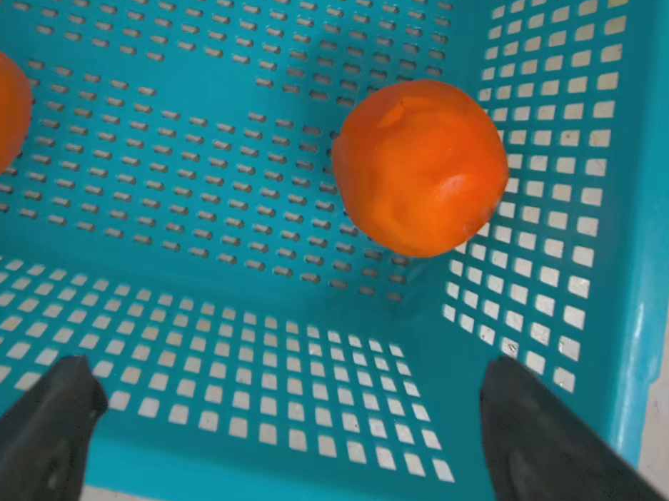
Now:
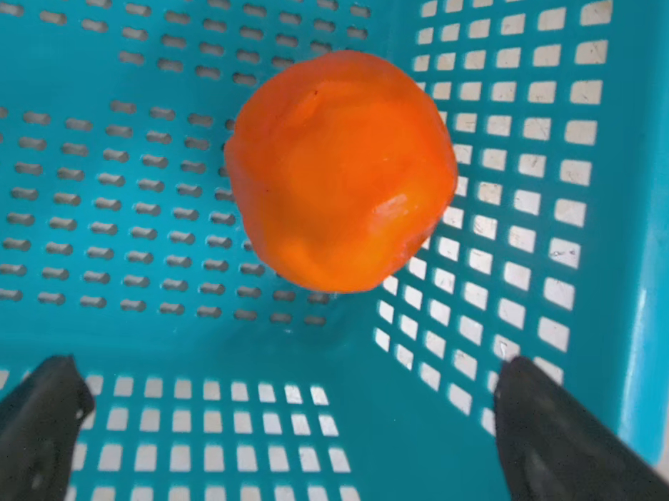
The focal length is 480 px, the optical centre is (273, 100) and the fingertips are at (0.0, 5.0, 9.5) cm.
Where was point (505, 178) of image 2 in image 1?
[546, 176]
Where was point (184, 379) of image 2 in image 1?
[293, 322]
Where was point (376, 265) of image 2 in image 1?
[445, 227]
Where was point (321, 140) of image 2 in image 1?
[404, 135]
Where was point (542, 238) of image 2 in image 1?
[572, 219]
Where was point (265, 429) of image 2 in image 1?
[356, 366]
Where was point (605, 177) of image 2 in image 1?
[616, 169]
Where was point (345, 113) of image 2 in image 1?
[423, 117]
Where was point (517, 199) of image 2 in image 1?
[554, 190]
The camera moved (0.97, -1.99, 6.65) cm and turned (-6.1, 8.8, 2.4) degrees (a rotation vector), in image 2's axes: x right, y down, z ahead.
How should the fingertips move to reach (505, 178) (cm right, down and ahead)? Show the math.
In image 1: (546, 176)
Lens distortion: small
With the camera's turn undone = (546, 176) rotated by (6.1, -8.8, -2.4) degrees = (455, 112)
Disparity in y = 112 − 178 = -66 px
Pixels from centre = 112 − 100 = 12 px
Depth = (focal length × move down − pixels from centre × move ahead) / disparity = (480 × (-1.99) − 12 × 6.65) / (-66) = (-955.2 − 79.8) / (-66) = -1035 / (-66) = 15.7 cm
Right of the camera ≈ 7.5 cm
Down from the camera ≈ 2.3 cm
From the fingertips = (right, down, depth) − fingertips = (7.5, 2.3, 15.7) − (0.0, 5.0, 9.5) = (7.5, -2.7, 6.2) cm
Between the fingers? no
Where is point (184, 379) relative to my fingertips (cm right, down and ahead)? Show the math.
In image 1: (293, 322)
Lens distortion: small
With the camera's turn undone = (293, 322) rotated by (6.1, -8.8, -2.4) degrees = (228, 264)
Disparity in y = 264 − 379 = -115 px
Pixels from centre = 264 − 100 = 164 px
Depth = (focal length × move down − pixels from centre × move ahead) / disparity = (480 × (-1.99) − 164 × 6.65) / (-115) = (-955.2 − 1090.6) / (-115) = -2045.8 / (-115) = 17.8 cm
Right of the camera ≈ -3.3 cm
Down from the camera ≈ 9.7 cm
From the fingertips = (right, down, depth) − fingertips = (-3.3, 9.7, 17.8) − (0.0, 5.0, 9.5) = (-3.3, 4.7, 8.3) cm
Between the fingers? no
